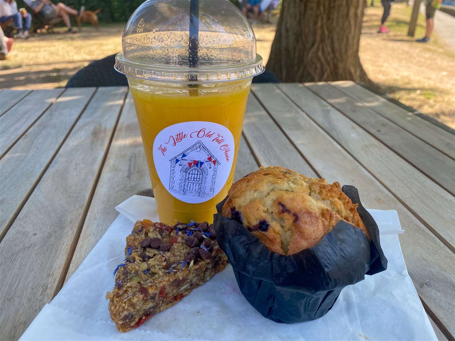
Teleop here, how wide is the white circular sticker so I can set the jaws (centimeters)?
=> It measures about 5.5 centimeters.
What's your best estimate of how long the blueberry muffin is (centimeters)?
=> 7.9 centimeters or so.
I need the width of the black paper muffin wrapper. In centimeters, please.
=> It measures about 8.5 centimeters.
